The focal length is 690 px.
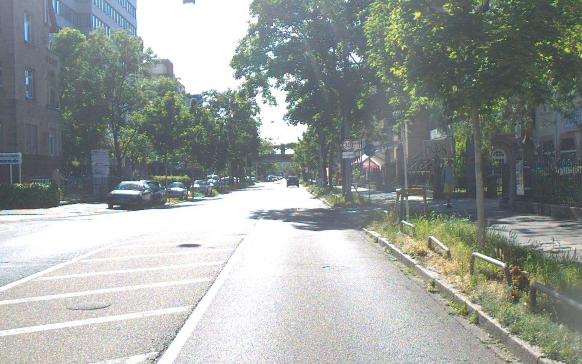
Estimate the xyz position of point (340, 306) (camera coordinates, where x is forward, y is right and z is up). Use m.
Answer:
(7.82, 0.56, -1.34)

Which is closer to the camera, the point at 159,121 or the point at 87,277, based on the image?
the point at 87,277

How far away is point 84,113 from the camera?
59027 mm

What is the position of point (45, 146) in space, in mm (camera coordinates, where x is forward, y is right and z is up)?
(47889, -17035, 2336)

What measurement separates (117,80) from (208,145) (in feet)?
48.0

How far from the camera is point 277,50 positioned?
116 feet

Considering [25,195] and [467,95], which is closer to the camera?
[467,95]

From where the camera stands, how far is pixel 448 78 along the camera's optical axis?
10.8m

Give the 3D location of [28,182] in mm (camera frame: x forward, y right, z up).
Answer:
(44427, -16863, -14)

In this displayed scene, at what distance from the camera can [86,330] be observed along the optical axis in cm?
663

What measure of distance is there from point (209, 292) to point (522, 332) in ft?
13.3

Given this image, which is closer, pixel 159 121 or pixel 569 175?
pixel 569 175

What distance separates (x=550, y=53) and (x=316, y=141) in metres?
54.6

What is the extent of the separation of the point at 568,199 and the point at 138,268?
43.1 feet

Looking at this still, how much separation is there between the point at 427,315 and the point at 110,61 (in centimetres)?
6039

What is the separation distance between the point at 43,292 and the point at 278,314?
3.28 meters

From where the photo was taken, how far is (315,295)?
8409 millimetres

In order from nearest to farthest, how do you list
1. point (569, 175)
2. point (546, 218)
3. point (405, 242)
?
point (405, 242) → point (546, 218) → point (569, 175)

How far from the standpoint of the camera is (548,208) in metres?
18.8

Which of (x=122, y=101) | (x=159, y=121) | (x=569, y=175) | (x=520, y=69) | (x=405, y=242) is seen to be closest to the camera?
(x=520, y=69)

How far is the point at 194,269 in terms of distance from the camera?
10.8 m

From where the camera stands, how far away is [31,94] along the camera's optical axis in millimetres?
46394

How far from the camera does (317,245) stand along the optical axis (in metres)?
14.2
